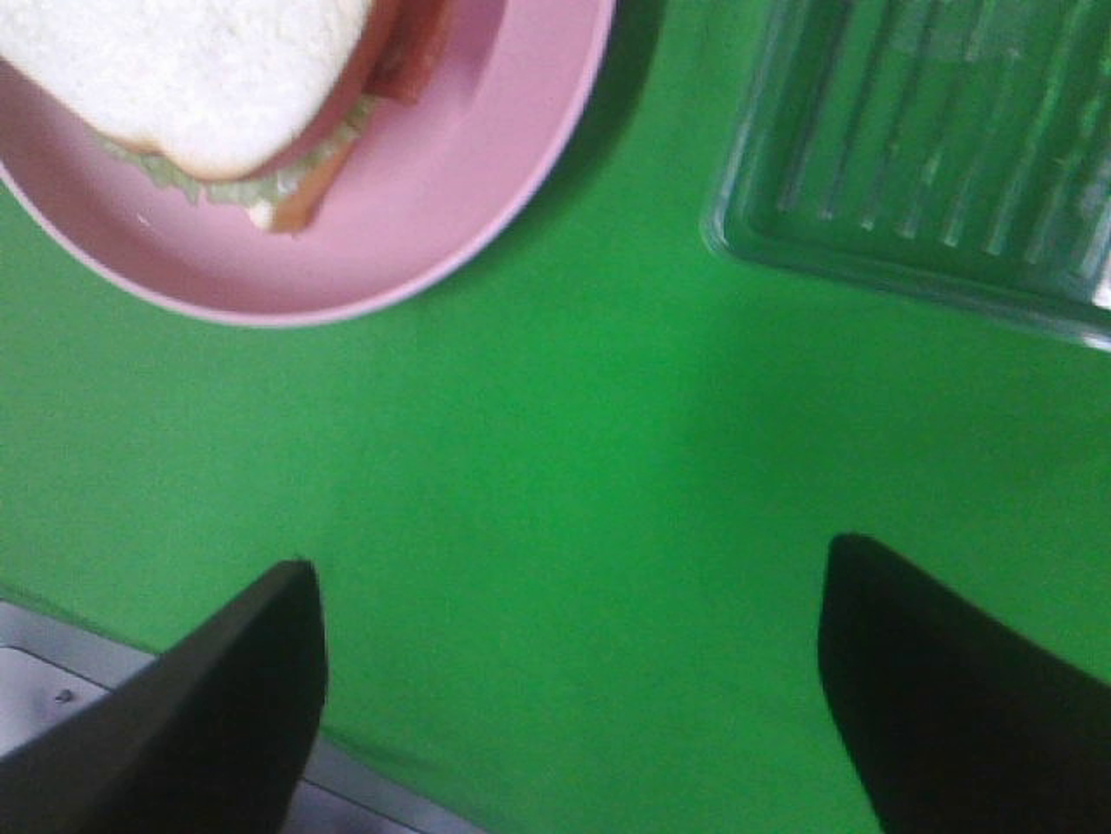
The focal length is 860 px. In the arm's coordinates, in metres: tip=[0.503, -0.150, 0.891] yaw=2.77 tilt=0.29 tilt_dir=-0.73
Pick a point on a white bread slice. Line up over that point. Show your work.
White bread slice: at (210, 86)
Going straight down, the gripper lands at: (680, 363)
Gap right in the image ≈ -0.126 m
Gap up in the image ≈ 0.076 m
Image right, in the arm's axes = (cos(yaw), sin(yaw)) = (cos(2.77), sin(2.77)) = (-0.932, 0.363)
Image up, in the arm's axes = (-sin(yaw), cos(yaw)) = (-0.363, -0.932)
Move = gap right × image right + gap up × image up = -0.126 × (-0.932, 0.363) + 0.076 × (-0.363, -0.932) = (0.090, -0.117) m
Target = tip + move = (0.503, -0.150) + (0.090, -0.117) = (0.593, -0.267) m
Distance to move = √(0.090² + (-0.117)²) = 0.148 m
Already lined up (within 0.02 m)? 0.148 ≥ 0.02, so no
